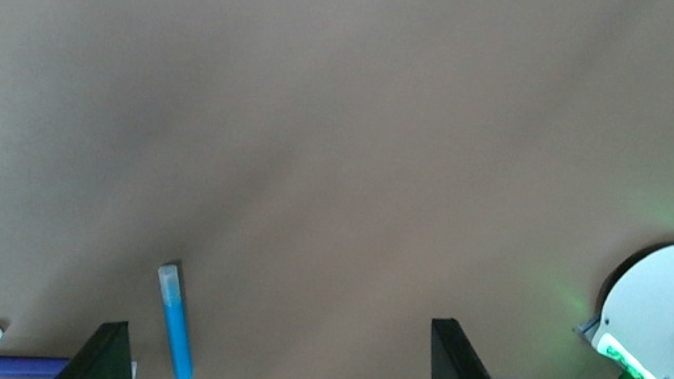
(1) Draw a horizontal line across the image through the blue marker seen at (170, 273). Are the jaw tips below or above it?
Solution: below
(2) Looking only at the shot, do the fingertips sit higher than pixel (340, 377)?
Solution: yes
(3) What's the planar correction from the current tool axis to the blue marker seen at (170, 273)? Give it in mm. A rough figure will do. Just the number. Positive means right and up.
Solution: -109, -80
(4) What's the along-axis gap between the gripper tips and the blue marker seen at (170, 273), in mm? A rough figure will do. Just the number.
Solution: 261
